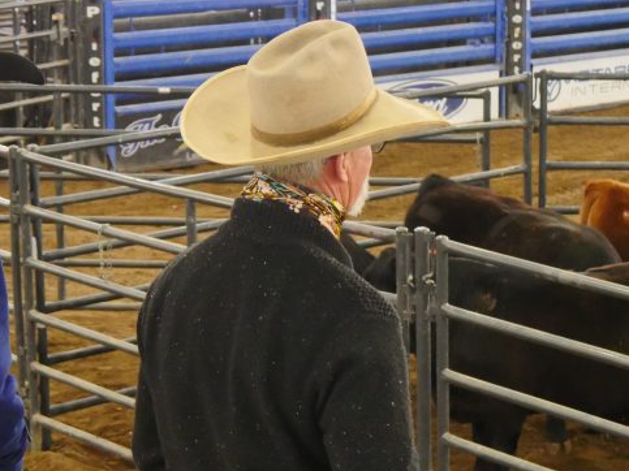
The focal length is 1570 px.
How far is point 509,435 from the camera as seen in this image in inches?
242

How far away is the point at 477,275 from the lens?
245 inches

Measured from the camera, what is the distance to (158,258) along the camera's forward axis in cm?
1052

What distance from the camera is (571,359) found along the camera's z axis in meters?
6.12

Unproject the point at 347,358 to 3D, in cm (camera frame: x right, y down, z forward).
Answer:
(5, 19, 241)

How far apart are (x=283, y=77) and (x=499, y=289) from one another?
3723 millimetres

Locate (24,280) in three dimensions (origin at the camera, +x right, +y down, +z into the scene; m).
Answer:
(-1.22, 0.19, 6.66)

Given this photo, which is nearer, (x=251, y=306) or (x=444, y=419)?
(x=251, y=306)

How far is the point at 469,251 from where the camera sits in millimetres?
4866

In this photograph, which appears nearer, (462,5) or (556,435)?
(556,435)

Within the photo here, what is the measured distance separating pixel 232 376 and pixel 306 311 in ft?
0.58

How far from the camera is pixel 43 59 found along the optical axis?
13.9 metres

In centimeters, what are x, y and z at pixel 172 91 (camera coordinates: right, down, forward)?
(-80, -81, 888)

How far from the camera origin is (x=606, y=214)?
838cm

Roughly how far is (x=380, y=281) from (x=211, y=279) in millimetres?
4182

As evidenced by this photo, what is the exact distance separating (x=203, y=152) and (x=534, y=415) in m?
4.90

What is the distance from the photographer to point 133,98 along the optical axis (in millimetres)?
13957

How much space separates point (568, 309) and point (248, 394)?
378cm

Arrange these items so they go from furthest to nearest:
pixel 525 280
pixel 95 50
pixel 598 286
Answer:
1. pixel 95 50
2. pixel 525 280
3. pixel 598 286

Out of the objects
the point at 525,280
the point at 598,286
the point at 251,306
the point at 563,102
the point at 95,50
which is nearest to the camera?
the point at 251,306

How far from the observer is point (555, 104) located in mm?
16039

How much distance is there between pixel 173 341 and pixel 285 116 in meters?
0.42

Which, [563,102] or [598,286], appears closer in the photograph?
[598,286]
